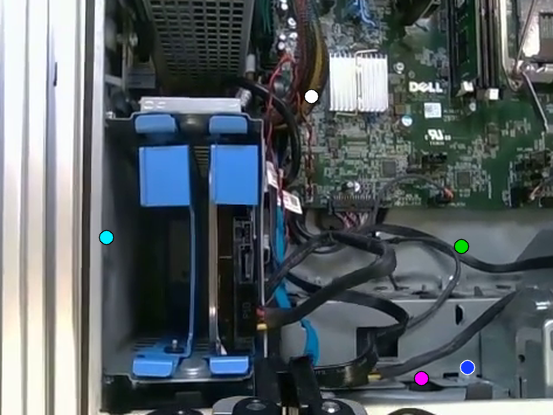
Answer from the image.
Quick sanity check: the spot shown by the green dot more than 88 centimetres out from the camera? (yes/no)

No.

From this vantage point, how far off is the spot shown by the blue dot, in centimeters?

26.5

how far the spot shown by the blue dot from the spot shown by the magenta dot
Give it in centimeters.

2.9

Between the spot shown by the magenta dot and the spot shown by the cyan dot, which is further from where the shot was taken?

spot shown by the magenta dot

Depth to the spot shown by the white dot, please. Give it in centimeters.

29.4

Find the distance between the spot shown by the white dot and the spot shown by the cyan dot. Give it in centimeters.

16.0

